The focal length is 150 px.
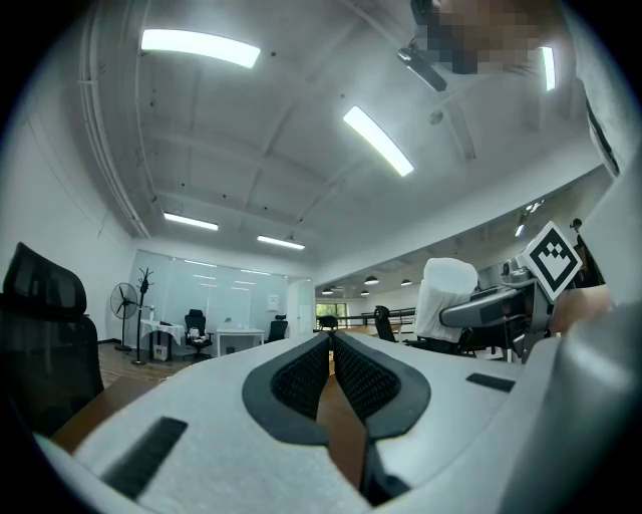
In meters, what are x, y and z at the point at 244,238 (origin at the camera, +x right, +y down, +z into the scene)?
(-2.446, -0.554, 4.167)

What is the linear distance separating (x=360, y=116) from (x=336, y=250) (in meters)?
3.637

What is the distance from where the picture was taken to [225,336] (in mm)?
2967

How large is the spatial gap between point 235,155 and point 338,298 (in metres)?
5.344

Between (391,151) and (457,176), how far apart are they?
6.211ft

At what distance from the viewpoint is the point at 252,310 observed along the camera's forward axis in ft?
11.924

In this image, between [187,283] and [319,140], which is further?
[187,283]

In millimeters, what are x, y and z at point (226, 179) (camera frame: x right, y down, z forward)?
(-2116, -1641, 2654)

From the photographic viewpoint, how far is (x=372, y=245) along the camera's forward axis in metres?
3.615

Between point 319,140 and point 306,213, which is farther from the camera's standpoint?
point 306,213

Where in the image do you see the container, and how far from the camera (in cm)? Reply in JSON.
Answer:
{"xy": [443, 294], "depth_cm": 17.9}

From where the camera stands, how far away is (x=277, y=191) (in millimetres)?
3199

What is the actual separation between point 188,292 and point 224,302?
918mm

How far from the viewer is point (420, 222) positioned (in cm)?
276.7

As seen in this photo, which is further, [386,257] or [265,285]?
[265,285]

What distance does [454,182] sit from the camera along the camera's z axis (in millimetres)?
2229

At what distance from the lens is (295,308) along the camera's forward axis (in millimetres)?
4935

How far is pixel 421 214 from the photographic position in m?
2.756
